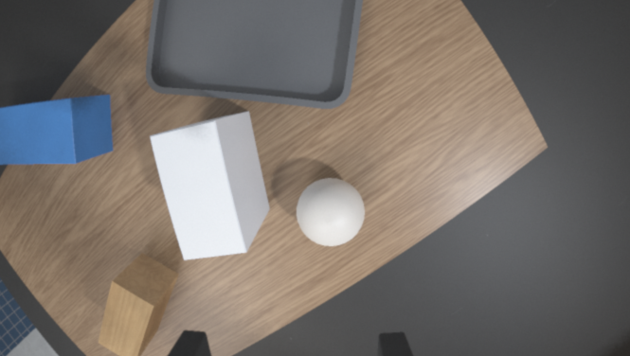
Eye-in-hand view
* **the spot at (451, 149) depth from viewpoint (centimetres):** 30.5
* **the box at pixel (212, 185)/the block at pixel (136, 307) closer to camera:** box
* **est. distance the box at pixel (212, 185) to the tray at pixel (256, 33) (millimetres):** 139
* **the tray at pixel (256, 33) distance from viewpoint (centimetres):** 28.9
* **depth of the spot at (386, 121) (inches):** 11.9
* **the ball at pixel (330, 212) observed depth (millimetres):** 268
